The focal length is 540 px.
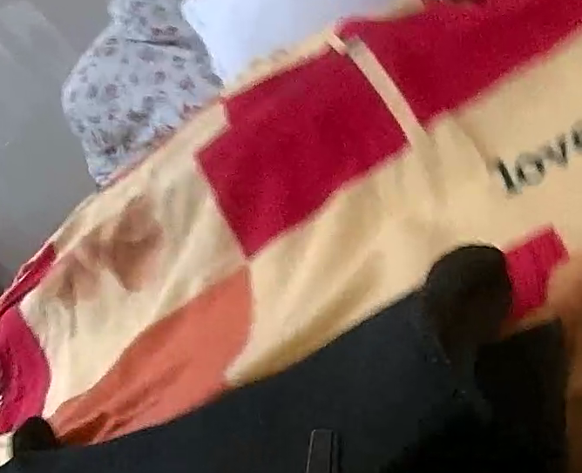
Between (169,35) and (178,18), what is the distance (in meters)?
0.039

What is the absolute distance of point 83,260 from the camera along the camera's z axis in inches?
17.01

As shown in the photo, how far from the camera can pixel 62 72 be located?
1363mm

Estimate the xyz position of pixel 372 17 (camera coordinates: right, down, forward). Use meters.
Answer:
(0.075, -0.215, 0.490)

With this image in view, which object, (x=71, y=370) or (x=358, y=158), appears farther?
(x=71, y=370)

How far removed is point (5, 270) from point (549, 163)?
6.437 ft

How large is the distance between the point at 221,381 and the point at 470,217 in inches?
5.82

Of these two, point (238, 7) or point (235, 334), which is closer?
point (235, 334)

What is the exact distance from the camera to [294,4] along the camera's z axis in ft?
2.563

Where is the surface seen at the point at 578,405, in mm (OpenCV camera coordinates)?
(86, 49, 139)

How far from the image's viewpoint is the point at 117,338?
15.74 inches

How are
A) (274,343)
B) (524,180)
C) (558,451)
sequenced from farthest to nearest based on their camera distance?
(274,343)
(524,180)
(558,451)

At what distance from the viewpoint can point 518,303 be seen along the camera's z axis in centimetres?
18.6

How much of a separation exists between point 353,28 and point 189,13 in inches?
21.63

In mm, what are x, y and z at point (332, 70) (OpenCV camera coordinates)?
(25, -106, 331)

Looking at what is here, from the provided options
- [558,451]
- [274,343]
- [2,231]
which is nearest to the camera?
[558,451]

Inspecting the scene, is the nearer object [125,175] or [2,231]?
[125,175]

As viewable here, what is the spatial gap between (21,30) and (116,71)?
1.751 ft

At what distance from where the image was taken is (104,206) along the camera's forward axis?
58.5cm

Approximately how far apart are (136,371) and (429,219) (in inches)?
8.63

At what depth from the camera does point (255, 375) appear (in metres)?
0.253

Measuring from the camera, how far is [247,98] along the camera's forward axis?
53.7 centimetres

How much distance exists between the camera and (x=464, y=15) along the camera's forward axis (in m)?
0.288
